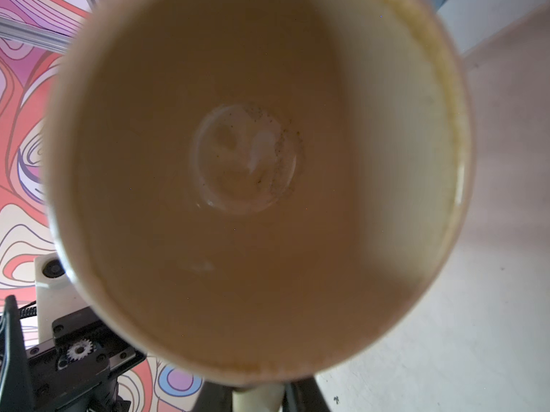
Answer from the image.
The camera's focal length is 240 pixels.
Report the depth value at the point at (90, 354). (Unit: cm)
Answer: Around 19.8cm.
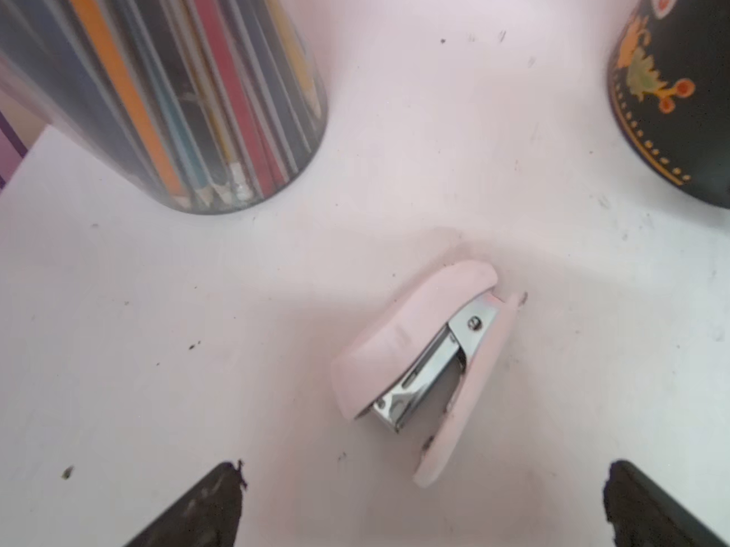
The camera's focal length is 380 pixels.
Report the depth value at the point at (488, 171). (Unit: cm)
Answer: Around 14.5cm.
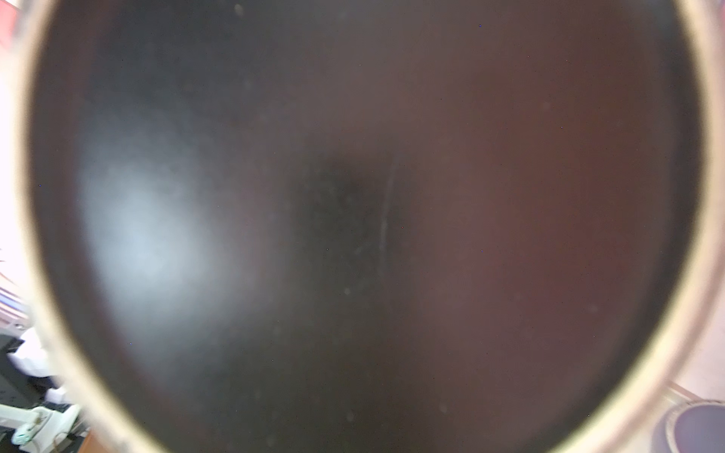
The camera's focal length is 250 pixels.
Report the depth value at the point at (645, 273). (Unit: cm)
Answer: Around 3.6cm.
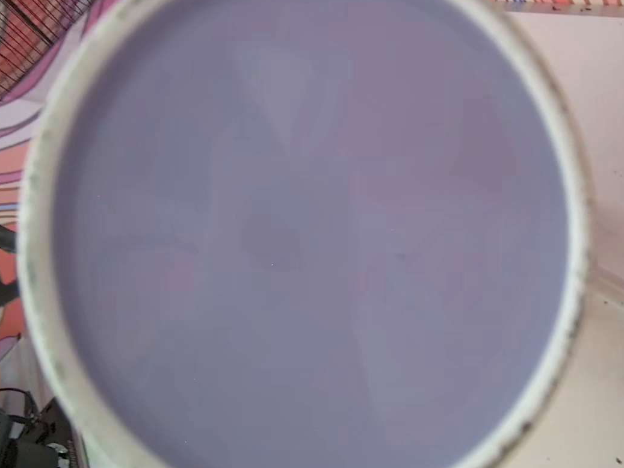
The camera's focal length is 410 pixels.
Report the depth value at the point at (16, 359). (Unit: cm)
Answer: Around 63.6cm.
